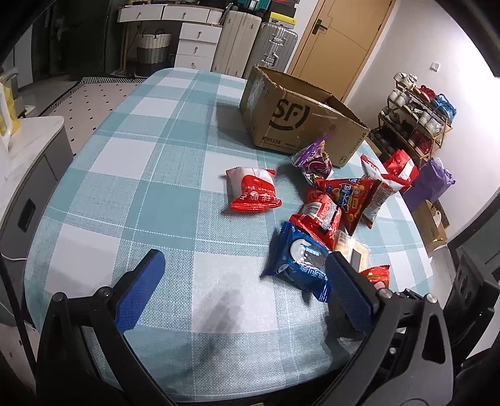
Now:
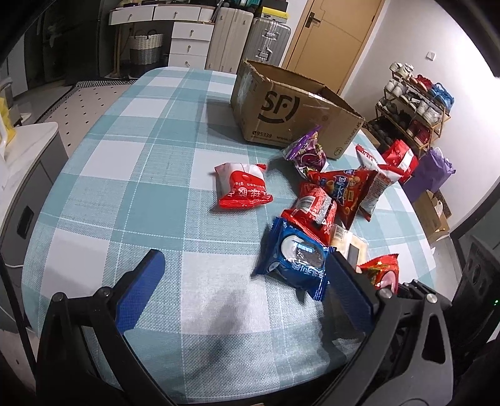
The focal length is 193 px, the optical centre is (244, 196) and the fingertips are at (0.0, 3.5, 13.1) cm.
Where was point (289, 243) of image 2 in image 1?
[298, 247]
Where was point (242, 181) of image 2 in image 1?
[254, 185]
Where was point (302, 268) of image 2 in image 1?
[309, 270]
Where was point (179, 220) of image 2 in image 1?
[191, 221]
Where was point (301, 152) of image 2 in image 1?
[309, 159]
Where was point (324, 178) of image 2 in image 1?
[330, 185]
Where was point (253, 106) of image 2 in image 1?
[264, 113]
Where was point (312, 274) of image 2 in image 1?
[319, 277]
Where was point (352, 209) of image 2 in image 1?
[355, 216]
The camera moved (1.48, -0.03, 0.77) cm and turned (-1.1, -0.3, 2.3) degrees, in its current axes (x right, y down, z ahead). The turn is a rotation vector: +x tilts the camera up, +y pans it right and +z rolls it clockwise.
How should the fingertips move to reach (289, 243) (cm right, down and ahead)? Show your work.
Same point in image 1: (298, 247)
Lens distortion: small
Without the rotation = (298, 247) rotated by (1.1, 0.3, -2.3) degrees = (301, 241)
Parallax in x = 301 - 289 = 12 px
Pixels from centre = 301 - 244 = 57 px
Depth = (focal length × move right - pixels from centre × move ahead) / parallax = (193 × 1.48 - 57 × 0.77) / 12 = (285.64 - 43.89) / 12 = 241.75 / 12 = 20.1 cm
Right of the camera ≈ 4.9 cm
Down from the camera ≈ 5.1 cm
Offset = (right, down, depth) - fingertips = (4.9, 5.1, 20.1) - (0.0, 3.5, 13.1) = (4.9, 1.6, 7.0) cm
Between the fingers? no
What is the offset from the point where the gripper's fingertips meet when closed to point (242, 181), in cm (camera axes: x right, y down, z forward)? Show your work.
Same point in image 1: (254, 185)
Lens distortion: too large to triangulate
Depth by eye ≈ 23.5 cm
Right of the camera = (x - centre x) × depth / focal length = (242 - 244) × 23.5 / 193 = -0.2 cm
Down from the camera = (y - centre y) × depth / focal length = (181 - 196) × 23.5 / 193 = -1.8 cm
Offset = (right, down, depth) - fingertips = (-0.2, -1.8, 23.5) - (0.0, 3.5, 13.1) = (-0.2, -5.3, 10.4) cm
Between the fingers? no
